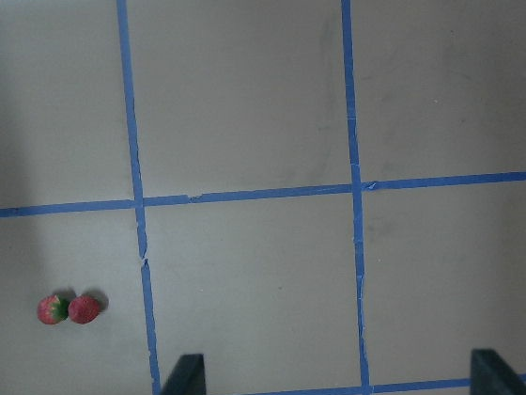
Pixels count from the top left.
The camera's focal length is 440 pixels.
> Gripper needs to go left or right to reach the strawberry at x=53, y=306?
left
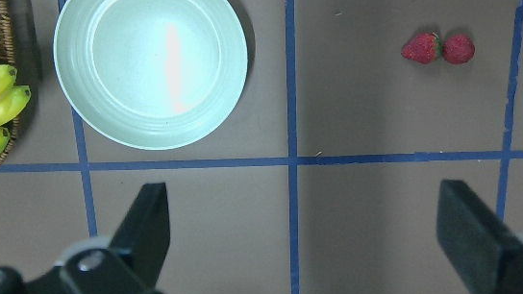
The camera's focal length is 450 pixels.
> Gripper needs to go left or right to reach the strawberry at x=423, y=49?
right
